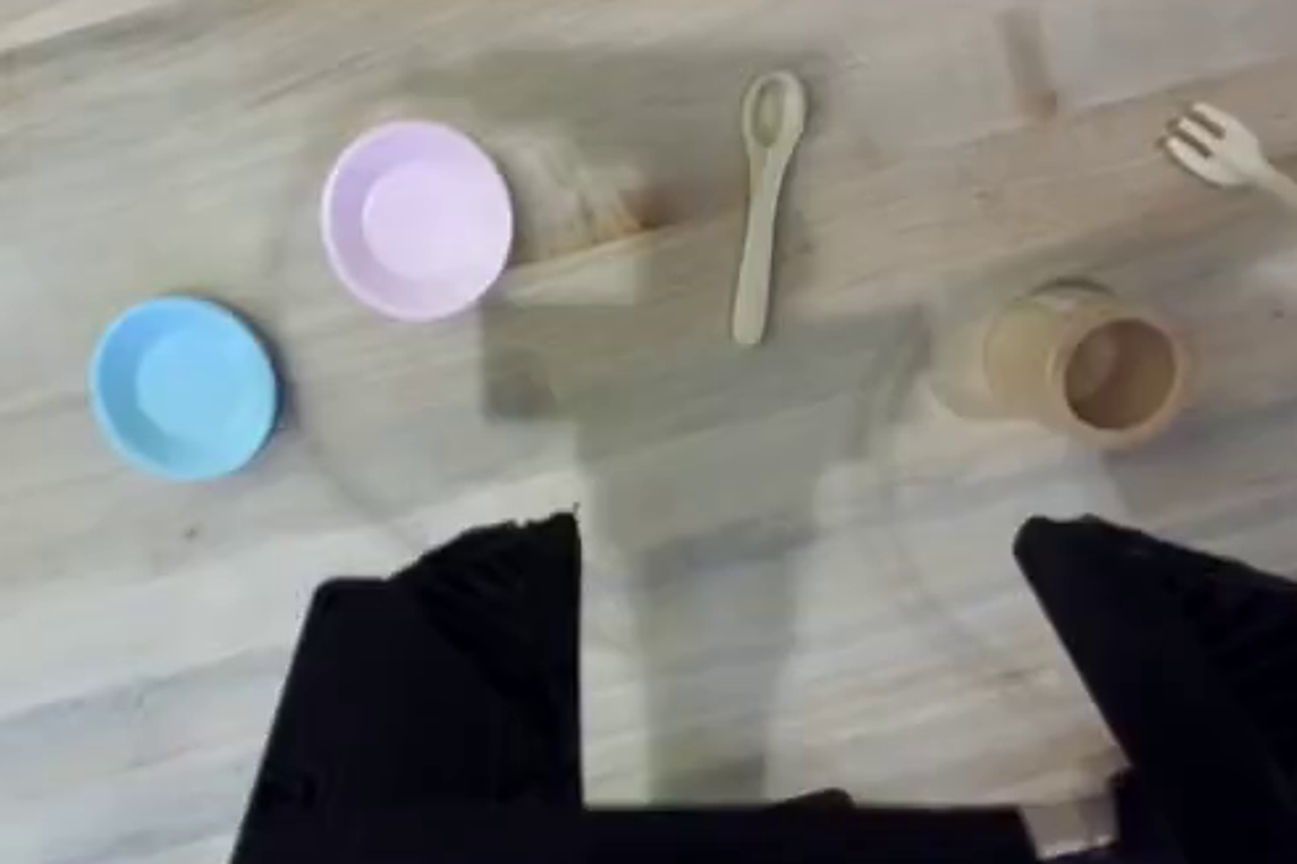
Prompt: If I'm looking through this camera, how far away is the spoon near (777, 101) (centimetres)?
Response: 39.7

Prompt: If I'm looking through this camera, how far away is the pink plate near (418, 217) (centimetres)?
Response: 40.3

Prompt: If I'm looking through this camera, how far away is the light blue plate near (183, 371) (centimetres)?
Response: 41.8

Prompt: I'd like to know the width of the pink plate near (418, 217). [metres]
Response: 0.077

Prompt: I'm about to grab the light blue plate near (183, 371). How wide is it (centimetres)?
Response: 7.9

